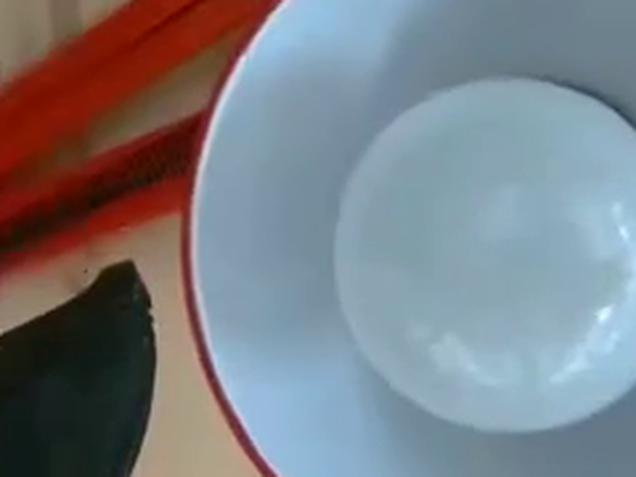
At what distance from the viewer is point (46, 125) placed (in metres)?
0.244

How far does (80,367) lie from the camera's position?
0.289 feet

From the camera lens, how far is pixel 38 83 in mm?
239

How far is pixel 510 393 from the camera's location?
0.158 m

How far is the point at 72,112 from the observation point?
240mm

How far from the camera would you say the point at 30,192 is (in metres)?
0.255

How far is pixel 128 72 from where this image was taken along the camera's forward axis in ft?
0.755

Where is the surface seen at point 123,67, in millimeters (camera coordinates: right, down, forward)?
(-51, -46, 230)

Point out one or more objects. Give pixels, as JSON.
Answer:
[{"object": "lightbulb", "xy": [515, 253]}]

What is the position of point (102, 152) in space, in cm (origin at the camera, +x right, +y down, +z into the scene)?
(-6.7, -2.8, 27.4)

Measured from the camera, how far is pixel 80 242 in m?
0.254
